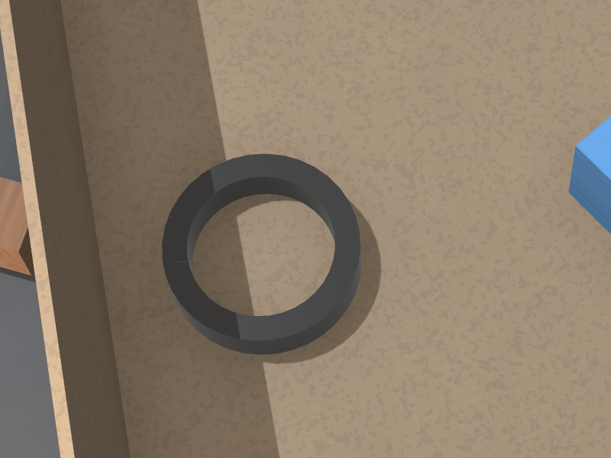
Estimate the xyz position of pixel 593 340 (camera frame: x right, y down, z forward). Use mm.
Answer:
(147, 57, 1060)

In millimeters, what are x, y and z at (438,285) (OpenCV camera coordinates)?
(69, 29, 1076)

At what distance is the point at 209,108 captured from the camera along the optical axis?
1119 millimetres

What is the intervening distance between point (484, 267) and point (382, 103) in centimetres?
10.8

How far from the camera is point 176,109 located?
1120 mm

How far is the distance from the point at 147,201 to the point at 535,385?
227 mm

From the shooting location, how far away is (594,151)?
1027 mm

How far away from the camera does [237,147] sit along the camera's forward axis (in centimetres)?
111.0

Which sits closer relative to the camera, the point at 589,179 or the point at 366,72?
the point at 589,179

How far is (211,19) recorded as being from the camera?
113.8 centimetres

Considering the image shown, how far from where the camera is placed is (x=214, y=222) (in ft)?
3.595

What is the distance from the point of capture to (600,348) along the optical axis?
1058 mm

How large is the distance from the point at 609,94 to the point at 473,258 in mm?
118

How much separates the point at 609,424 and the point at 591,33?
0.713 ft

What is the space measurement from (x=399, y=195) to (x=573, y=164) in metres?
0.098

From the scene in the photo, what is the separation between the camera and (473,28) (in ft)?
3.694

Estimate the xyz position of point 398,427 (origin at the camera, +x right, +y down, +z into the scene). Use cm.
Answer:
(4.7, 10.0, 105.0)

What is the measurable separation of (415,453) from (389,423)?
0.020 m

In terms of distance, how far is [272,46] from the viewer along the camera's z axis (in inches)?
44.48
